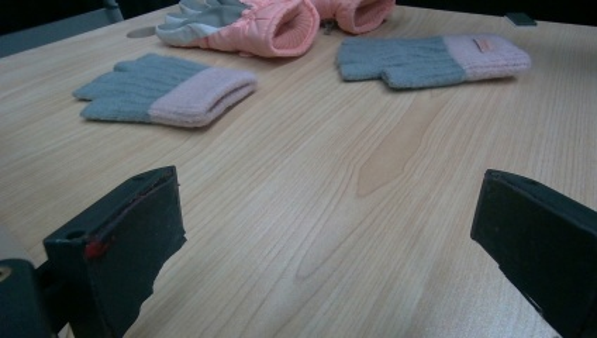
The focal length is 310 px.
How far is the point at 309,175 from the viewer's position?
18.5 cm

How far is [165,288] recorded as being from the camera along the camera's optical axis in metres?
0.135

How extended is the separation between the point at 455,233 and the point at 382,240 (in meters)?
0.036

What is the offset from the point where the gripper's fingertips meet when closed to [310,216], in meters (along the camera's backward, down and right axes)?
(-0.047, 0.017, -0.003)

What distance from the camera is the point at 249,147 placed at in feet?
0.686

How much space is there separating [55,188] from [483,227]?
0.749 ft

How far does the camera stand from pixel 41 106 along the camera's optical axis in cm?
27.3

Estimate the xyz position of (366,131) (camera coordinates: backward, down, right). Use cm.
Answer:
(-21.6, -2.7, 4.8)

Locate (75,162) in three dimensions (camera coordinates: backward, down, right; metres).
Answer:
(-0.207, -0.005, -0.153)

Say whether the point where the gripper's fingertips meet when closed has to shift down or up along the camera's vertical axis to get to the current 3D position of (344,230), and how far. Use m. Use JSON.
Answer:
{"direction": "down", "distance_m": 0.023}

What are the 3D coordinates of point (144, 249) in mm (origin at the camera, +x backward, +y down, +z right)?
(-75, 20, -38)

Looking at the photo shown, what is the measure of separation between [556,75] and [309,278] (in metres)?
0.287

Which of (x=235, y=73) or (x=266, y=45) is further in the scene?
(x=266, y=45)

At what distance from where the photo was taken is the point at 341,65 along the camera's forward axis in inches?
11.27

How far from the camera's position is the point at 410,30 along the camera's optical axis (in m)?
0.366

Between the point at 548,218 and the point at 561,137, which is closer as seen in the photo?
the point at 548,218

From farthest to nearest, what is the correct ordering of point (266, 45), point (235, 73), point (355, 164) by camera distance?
point (266, 45), point (235, 73), point (355, 164)

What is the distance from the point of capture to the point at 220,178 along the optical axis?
7.36 inches

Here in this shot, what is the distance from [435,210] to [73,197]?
8.17 inches

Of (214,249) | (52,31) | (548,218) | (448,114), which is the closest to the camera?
(548,218)

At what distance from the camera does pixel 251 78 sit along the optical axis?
0.255 meters

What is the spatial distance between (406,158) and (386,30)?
24.4 centimetres

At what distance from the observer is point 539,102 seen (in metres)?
0.234

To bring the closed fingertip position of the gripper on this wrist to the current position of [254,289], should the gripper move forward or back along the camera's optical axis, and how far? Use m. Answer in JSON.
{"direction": "forward", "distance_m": 0.018}

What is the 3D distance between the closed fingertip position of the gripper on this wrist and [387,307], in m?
0.056

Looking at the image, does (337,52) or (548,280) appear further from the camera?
(337,52)
